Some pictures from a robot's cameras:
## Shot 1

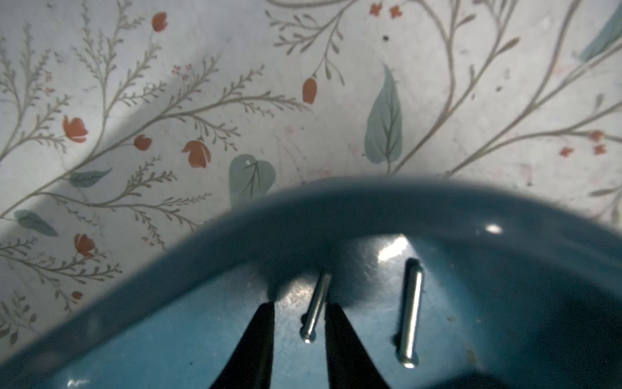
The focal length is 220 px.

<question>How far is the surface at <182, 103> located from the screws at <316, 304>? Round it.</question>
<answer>10 cm</answer>
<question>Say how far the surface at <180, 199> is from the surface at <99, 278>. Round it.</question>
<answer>7 cm</answer>
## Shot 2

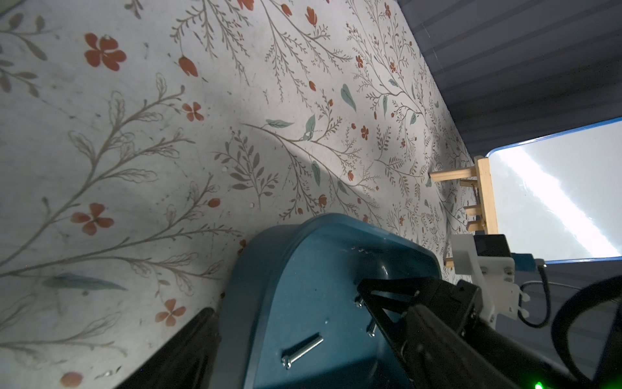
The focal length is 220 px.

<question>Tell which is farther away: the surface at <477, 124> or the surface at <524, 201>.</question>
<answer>the surface at <477, 124></answer>
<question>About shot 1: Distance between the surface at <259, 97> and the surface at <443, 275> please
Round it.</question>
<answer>10 cm</answer>
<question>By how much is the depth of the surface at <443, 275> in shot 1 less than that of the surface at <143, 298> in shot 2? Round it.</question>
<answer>2 cm</answer>
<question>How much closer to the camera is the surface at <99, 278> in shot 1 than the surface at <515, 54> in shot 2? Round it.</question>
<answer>28 cm</answer>
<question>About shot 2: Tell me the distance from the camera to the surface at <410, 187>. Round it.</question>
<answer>35 cm</answer>
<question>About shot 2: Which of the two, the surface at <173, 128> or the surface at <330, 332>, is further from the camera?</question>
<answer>the surface at <330, 332></answer>
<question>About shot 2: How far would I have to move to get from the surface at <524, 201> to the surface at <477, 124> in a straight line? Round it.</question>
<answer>29 cm</answer>
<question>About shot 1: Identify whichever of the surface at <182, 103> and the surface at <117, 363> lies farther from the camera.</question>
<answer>the surface at <117, 363></answer>
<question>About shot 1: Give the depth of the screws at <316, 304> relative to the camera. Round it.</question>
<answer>10 cm</answer>
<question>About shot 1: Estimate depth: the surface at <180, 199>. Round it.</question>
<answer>10 cm</answer>
